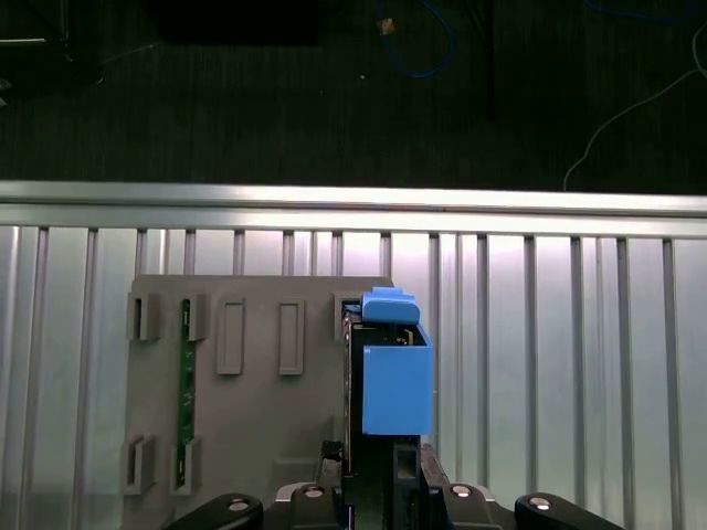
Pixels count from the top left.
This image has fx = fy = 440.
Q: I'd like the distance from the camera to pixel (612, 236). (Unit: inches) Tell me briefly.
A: 14.3 in from the camera.
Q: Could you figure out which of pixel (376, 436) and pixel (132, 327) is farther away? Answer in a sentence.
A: Pixel (132, 327) is the more distant one.
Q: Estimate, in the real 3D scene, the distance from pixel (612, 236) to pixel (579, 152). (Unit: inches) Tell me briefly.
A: Straight line: 38.4 in.
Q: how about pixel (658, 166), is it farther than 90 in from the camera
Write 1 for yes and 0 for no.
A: 0
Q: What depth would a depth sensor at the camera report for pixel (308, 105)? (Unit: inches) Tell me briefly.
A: Around 46.4 in.
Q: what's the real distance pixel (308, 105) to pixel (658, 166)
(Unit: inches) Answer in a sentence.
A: I'd say 38.9 in.
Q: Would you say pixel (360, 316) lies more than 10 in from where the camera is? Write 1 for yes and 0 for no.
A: 0
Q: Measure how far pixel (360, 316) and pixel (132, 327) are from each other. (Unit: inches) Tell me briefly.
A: 9.4 in or so.
